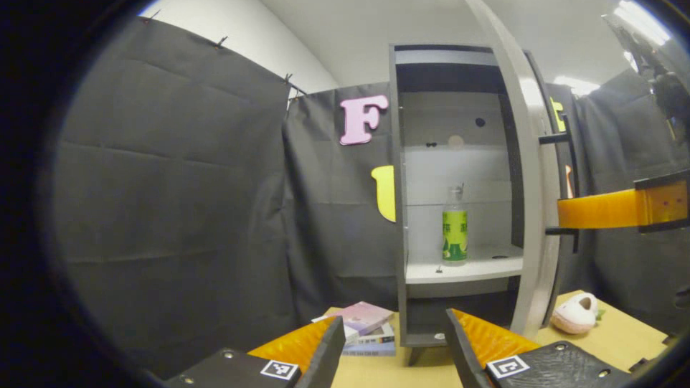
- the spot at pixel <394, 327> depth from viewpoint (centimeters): 68.6
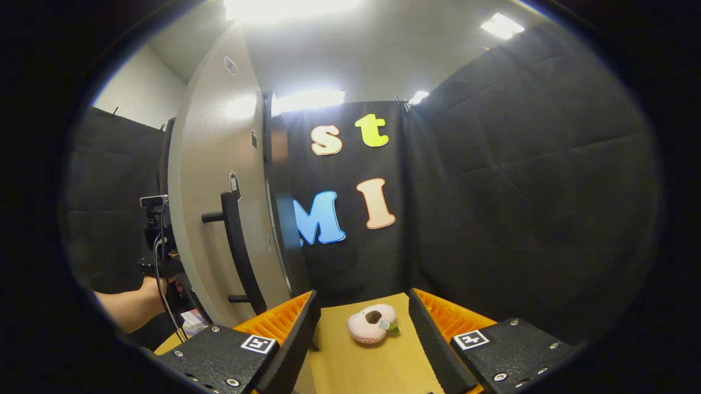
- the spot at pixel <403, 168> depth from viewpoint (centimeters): 113.1
